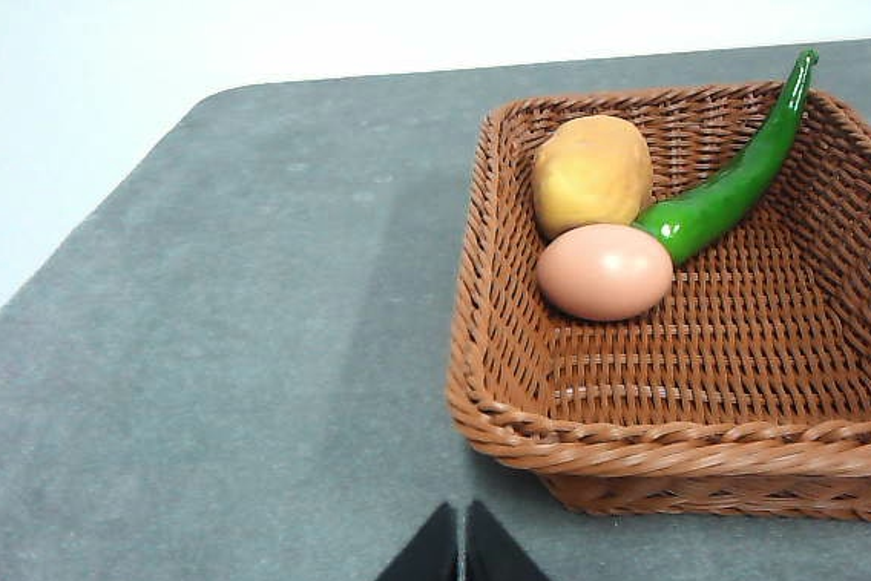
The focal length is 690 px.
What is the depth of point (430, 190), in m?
0.48
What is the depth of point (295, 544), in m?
0.25
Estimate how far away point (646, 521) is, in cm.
24.8
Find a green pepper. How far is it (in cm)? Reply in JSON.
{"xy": [687, 223], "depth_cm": 33.7}
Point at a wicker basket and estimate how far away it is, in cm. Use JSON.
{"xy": [776, 391], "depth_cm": 28.3}
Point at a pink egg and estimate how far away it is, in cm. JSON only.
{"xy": [601, 270], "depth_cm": 29.9}
